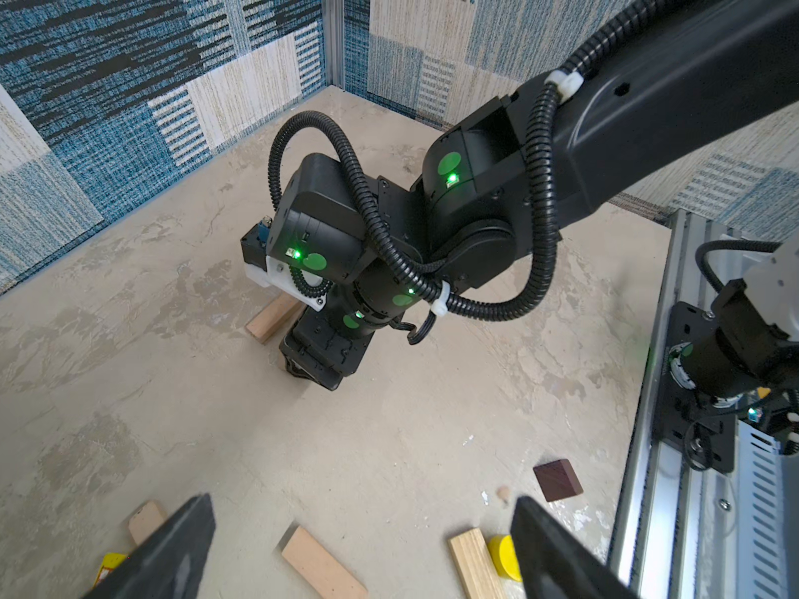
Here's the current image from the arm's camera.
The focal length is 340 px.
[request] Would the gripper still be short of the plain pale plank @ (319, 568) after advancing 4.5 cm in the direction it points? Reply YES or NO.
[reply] YES
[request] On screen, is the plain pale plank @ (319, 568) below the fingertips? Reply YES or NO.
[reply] YES.
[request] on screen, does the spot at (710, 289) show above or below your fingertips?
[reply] The spot at (710, 289) appears above the fingertips in the picture.
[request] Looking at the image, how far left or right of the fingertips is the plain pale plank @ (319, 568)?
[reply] About 3.4 cm to the left, I think.
